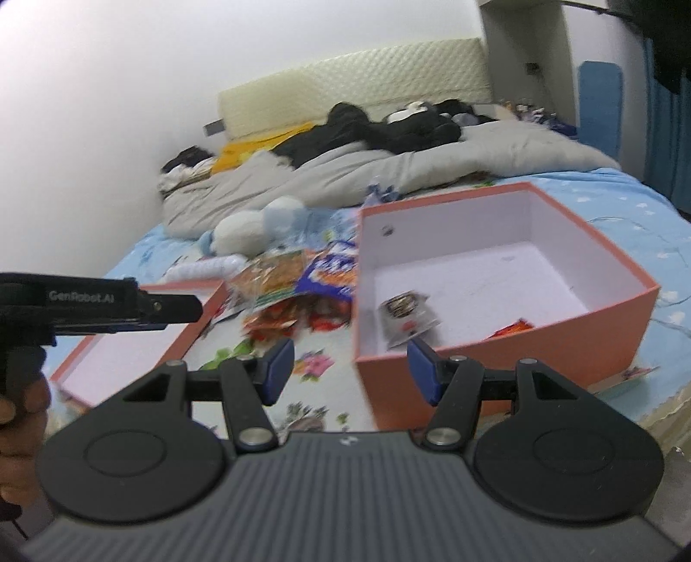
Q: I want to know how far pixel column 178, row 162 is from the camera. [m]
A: 1.90 meters.
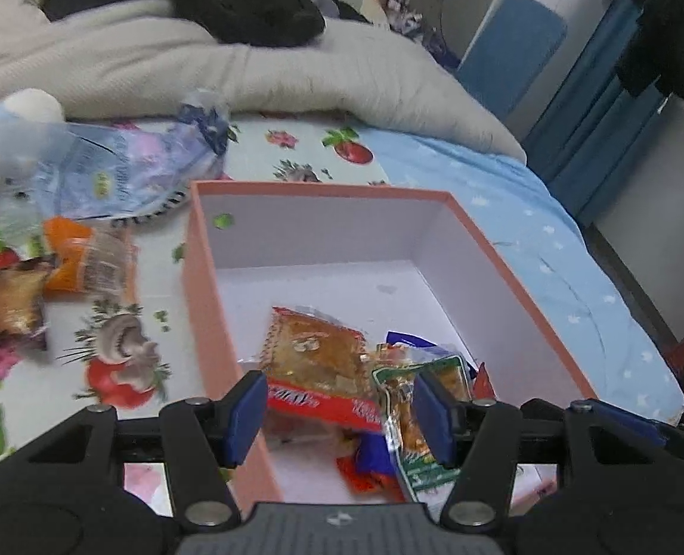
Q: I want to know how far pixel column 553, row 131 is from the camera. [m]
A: 2.19 meters.
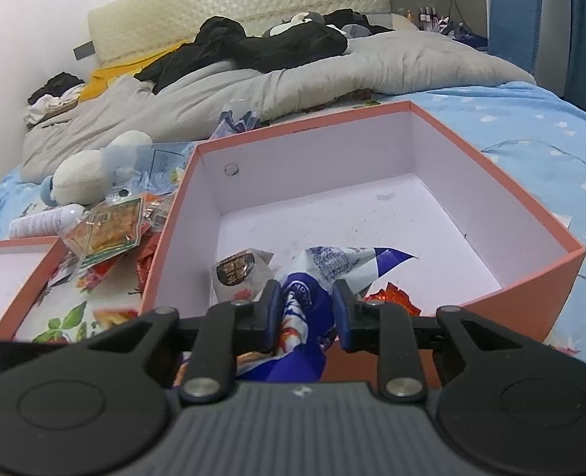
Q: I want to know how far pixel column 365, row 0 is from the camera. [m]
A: 1.59 meters.
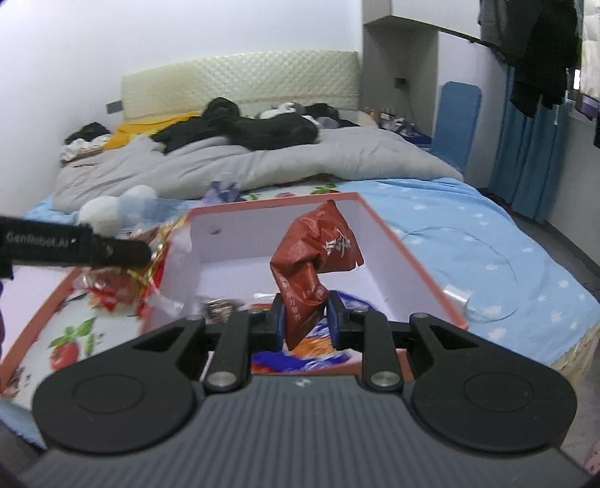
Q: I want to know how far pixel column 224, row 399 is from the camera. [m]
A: 0.05 meters.
